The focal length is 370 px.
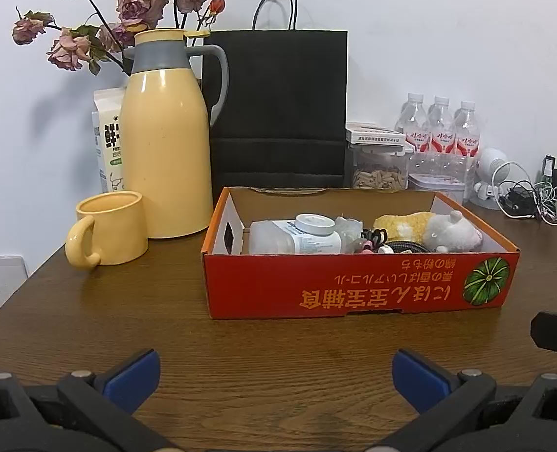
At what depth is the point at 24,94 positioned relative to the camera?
67.8 cm

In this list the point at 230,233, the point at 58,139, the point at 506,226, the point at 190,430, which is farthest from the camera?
the point at 58,139

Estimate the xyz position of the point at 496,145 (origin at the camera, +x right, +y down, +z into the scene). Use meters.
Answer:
(0.516, -0.203, 0.747)

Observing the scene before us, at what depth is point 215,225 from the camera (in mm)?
379

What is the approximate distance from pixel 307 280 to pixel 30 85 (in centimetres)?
80.5

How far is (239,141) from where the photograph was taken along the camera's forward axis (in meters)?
0.64

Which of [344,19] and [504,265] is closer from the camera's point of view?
[504,265]

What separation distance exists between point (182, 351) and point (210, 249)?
95 mm

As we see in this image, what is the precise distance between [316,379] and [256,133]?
470 mm

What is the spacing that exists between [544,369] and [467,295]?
0.384ft

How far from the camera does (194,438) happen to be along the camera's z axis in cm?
21.1

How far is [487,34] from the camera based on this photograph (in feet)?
2.14

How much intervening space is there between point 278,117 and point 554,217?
0.66 metres

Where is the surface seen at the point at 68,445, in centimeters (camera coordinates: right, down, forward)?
(-4.0, 4.1, 5.2)

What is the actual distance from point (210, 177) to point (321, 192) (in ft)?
0.58

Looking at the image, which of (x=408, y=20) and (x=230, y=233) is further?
(x=408, y=20)

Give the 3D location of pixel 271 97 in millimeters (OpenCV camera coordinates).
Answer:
(-12, -225, 614)

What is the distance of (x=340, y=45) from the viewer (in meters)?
0.57

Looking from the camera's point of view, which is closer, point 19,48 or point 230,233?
point 230,233

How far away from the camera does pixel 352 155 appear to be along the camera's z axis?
65.9cm

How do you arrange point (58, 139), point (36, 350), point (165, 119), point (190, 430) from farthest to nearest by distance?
point (58, 139) → point (165, 119) → point (36, 350) → point (190, 430)

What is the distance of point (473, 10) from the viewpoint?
2.075 ft

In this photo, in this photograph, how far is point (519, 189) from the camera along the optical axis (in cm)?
72.5
